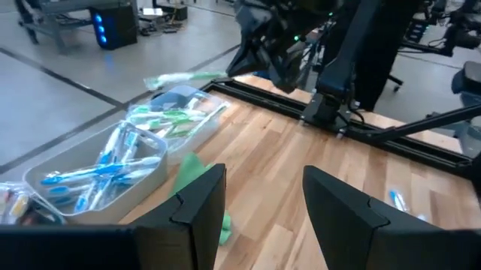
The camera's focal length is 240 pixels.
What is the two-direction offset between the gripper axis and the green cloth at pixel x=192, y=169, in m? 0.109 meters to the left, then 0.170 meters down
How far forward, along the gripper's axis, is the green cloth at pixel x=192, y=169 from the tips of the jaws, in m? 0.337 meters
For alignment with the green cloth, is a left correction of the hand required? Yes
